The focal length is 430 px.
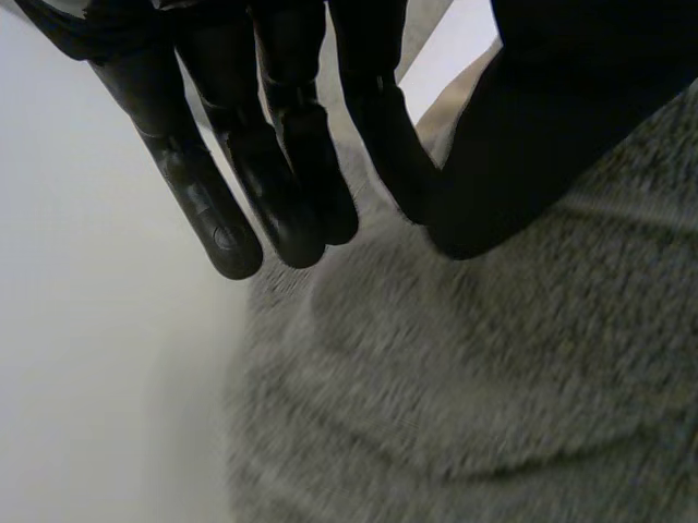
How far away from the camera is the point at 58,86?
40.5cm

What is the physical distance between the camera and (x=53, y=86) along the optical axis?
1.316 feet

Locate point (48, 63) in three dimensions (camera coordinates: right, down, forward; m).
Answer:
(-0.295, -0.198, 0.416)

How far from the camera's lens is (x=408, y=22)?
1.692 feet

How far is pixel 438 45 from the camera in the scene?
492 mm

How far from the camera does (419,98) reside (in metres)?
0.46

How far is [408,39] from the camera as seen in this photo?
1.724ft

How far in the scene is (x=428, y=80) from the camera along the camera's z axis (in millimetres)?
462

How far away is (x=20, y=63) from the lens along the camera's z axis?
1.281 ft

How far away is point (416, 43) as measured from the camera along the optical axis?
0.53 metres
